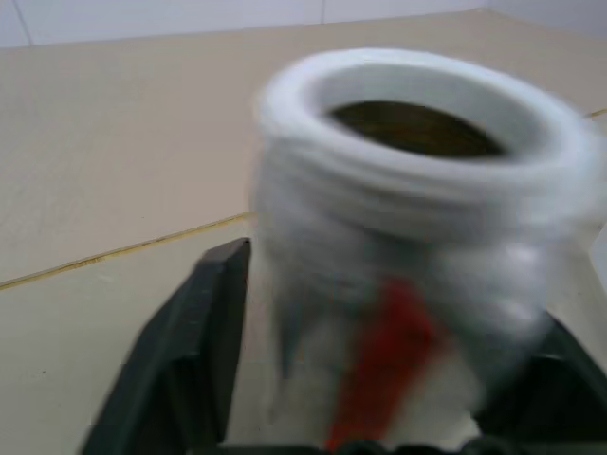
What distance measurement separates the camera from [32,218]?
19.0cm

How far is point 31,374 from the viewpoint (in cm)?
12.5

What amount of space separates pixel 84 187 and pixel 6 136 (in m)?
0.099

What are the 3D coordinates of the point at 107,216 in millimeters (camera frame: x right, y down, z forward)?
(-103, -7, 196)

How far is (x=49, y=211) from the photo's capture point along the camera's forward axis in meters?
0.195

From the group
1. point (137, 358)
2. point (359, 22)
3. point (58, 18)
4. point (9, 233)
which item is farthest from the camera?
point (359, 22)

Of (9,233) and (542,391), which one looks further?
(9,233)

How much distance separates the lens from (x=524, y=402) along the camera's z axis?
0.069 m

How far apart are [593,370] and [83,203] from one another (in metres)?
0.224

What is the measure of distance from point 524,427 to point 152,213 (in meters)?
0.185

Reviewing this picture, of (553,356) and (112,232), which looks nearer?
(553,356)

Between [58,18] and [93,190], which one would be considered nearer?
[93,190]

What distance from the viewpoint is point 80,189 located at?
8.41 inches

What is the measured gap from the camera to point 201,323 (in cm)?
6.4

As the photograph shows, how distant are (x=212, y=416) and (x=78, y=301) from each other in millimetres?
114

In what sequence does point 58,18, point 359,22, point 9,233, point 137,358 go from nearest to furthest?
1. point 137,358
2. point 9,233
3. point 58,18
4. point 359,22

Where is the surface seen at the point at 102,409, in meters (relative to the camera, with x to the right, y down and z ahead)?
(-0.031, 0.028, 0.058)

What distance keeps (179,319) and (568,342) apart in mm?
69

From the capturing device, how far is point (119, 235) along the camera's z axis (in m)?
0.185

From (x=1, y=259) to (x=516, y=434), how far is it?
20.3 cm

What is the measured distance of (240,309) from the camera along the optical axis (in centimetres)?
8.7

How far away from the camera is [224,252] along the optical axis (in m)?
0.081

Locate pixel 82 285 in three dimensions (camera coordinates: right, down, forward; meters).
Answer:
(-0.095, 0.024, 0.159)
